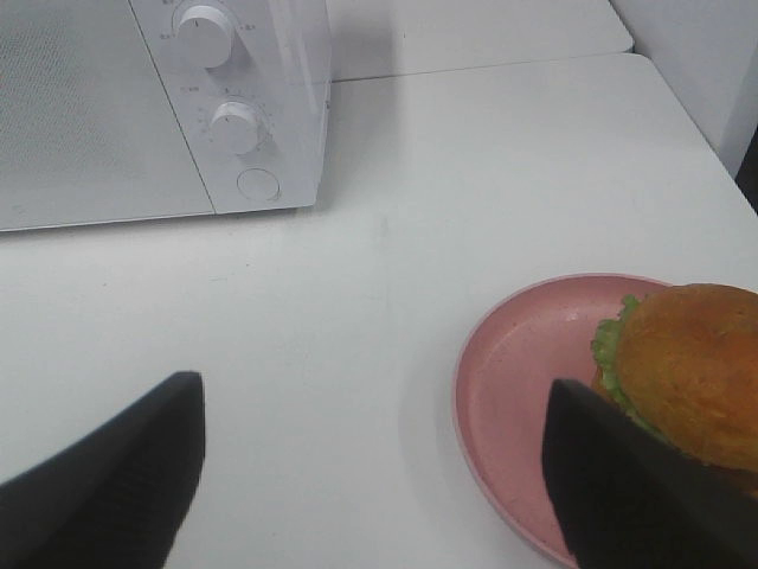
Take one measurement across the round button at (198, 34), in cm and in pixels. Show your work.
Physical size ≈ 3.6 cm
Opposite edges: (176, 31), (232, 41)
Size in pixels = √((232 − 176)² + (41 − 31)²) = 57 px
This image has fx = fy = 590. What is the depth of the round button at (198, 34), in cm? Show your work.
Depth = focal length × physical size ÷ size in pixels = 590 × 3.6 ÷ 57 = 37.3 cm
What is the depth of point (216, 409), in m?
0.42
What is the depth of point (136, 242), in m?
0.54
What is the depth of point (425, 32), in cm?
74.5
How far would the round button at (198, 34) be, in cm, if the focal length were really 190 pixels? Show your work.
Depth = focal length × physical size ÷ size in pixels = 190 × 3.6 ÷ 57 = 12.0 cm
